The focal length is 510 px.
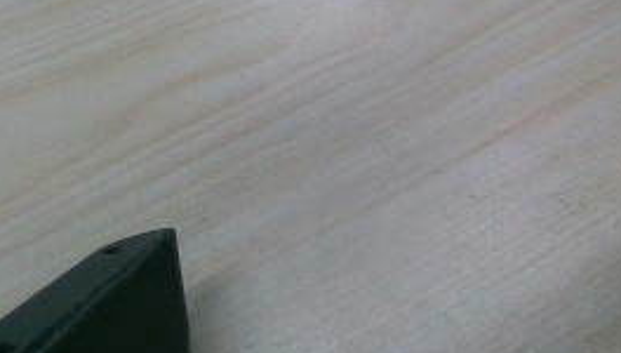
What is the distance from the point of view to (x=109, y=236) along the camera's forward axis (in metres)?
0.126

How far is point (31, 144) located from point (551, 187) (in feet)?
0.430

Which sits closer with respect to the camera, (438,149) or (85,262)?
(85,262)

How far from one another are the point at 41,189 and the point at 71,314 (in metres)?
0.077

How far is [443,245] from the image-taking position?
0.115 m

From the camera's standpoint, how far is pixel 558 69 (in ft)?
0.444

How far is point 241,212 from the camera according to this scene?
12.5 cm

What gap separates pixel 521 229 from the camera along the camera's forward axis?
11.5cm

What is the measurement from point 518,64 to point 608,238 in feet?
0.177

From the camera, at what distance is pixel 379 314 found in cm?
10.9

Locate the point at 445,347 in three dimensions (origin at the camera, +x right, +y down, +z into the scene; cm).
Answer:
(2.9, 3.7, 10.4)

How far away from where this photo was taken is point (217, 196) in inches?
5.03

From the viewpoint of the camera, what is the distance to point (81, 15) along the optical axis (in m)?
0.162

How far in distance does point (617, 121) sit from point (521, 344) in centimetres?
6.6

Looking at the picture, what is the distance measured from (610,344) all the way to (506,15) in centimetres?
9.5

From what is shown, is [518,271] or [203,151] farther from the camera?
[203,151]

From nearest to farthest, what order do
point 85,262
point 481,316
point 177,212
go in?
point 85,262, point 481,316, point 177,212

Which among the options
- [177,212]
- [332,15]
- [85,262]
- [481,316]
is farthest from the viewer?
[332,15]

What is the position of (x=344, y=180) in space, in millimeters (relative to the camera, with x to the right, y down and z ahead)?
(9, 1, 126)

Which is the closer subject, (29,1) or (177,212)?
(177,212)

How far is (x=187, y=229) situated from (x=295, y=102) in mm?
43

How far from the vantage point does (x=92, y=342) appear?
68mm

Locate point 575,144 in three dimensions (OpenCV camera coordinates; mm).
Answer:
(68, -8, 124)
